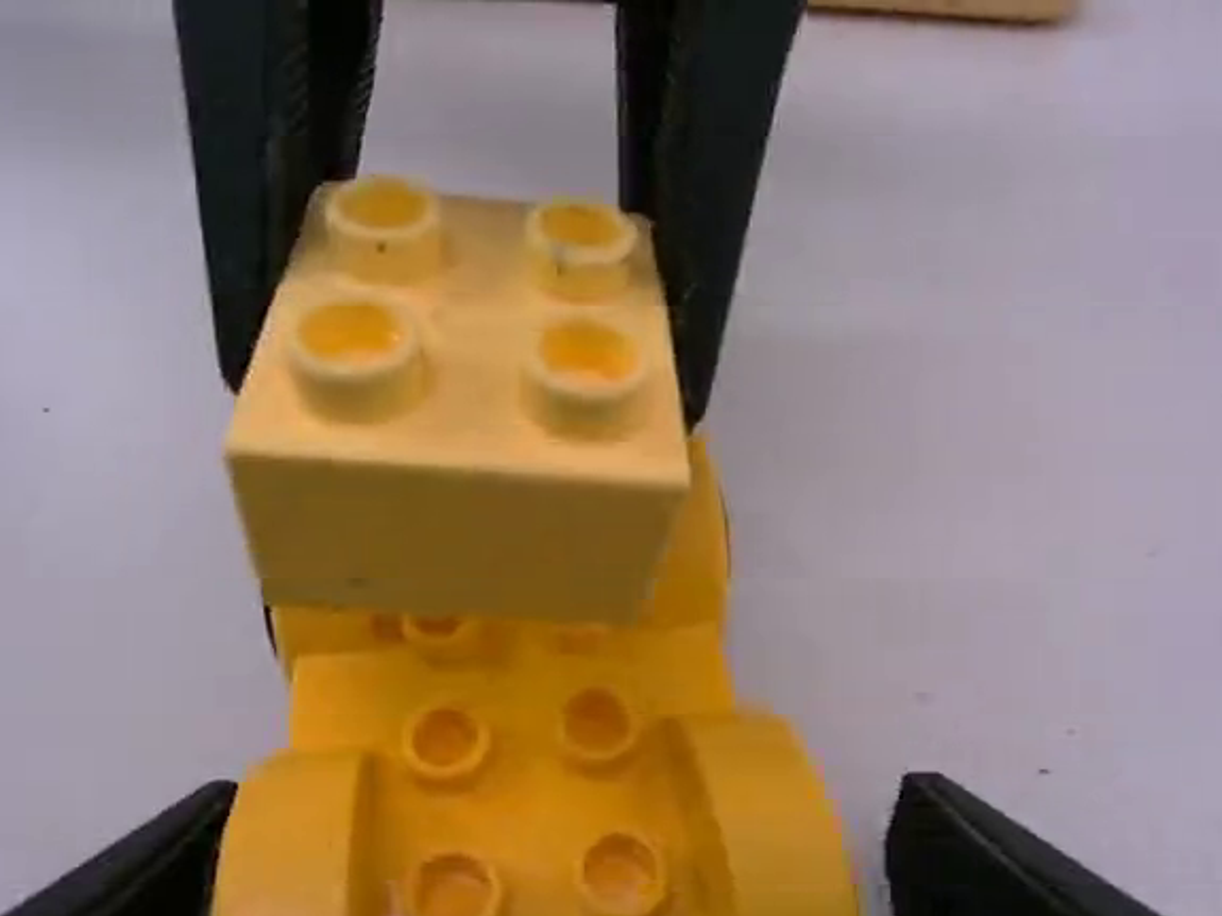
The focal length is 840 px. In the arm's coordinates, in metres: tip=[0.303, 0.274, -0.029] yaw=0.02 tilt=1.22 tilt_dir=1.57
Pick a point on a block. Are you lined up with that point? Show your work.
Block: at (453, 528)
Where the gripper would land, going straight down: (578, 825)
Gap right in the image ≈ -0.012 m
Gap up in the image ≈ 0.001 m
Image right, in the arm's axes = (cos(yaw), sin(yaw)) = (cos(0.02), sin(0.02)) = (1.000, 0.020)
Image up, in the arm's axes = (-sin(yaw), cos(yaw)) = (-0.020, 1.000)
Move = gap right × image right + gap up × image up = -0.012 × (1.000, 0.020) + 0.001 × (-0.020, 1.000) = (-0.012, 0.001) m
Goal = tip + move = (0.303, 0.274) + (-0.012, 0.001) = (0.291, 0.275) m
Length of the move = √((-0.012)² + 0.001²) = 0.012 m
Lined up (within 0.02 m)? 0.012 < 0.02, so yes
